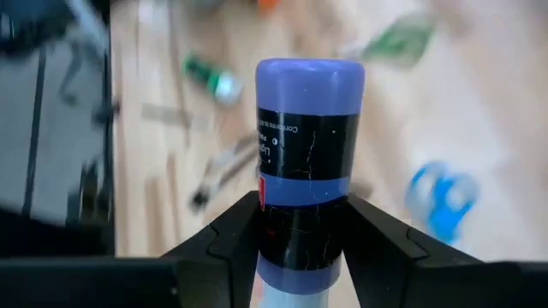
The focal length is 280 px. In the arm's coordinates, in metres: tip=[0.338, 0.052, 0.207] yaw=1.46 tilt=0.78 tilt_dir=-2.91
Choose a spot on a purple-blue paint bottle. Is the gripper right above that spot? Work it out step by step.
Purple-blue paint bottle: pixel (306, 136)
Where the gripper would land: (300, 201)
Offset right in the image ≈ 0.010 m
Offset up in the image ≈ 0.011 m
Image right, in the arm's axes = (cos(yaw), sin(yaw)) = (cos(1.46), sin(1.46)) = (0.111, 0.994)
Image up, in the arm's axes = (-sin(yaw), cos(yaw)) = (-0.994, 0.111)
Move = offset right × image right + offset up × image up = 0.010 × (0.111, 0.994) + 0.011 × (-0.994, 0.111) = (-0.010, 0.011) m
Target = tip + move = (0.338, 0.052) + (-0.010, 0.011) = (0.328, 0.063) m
Distance to move = √((-0.010)² + 0.011²) = 0.015 m
Lined up (within 0.02 m)? 0.015 < 0.02, so yes
